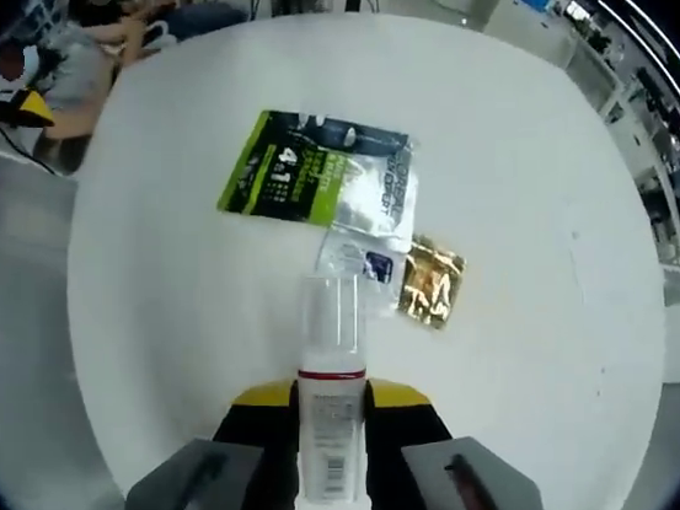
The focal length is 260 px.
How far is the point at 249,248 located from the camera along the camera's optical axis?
19.2 centimetres

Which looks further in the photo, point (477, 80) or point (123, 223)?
point (477, 80)

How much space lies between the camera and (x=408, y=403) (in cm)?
8.1

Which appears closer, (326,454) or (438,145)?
(326,454)

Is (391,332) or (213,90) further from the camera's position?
(213,90)

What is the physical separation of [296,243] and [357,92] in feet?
0.616

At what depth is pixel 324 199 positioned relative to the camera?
20.6 cm

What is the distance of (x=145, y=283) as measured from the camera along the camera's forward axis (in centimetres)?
17.6

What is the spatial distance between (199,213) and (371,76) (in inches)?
9.77

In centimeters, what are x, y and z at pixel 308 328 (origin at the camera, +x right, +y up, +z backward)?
(-1.3, -2.9, -9.9)

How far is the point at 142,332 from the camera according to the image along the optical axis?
16.4 cm

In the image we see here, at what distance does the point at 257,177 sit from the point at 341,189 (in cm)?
7.2

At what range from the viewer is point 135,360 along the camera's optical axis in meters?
0.157

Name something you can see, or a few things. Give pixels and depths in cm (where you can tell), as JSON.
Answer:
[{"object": "gold sachet", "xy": [432, 282], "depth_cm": 19.6}, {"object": "clear sachet", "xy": [357, 256]}, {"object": "white table", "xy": [166, 302], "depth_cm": 17.4}, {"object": "clear cap", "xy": [333, 321]}]

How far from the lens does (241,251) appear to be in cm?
19.1

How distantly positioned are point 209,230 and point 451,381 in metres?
0.232

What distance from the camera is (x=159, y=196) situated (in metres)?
0.197

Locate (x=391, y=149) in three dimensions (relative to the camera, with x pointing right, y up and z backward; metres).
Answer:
(0.048, 0.098, -0.225)
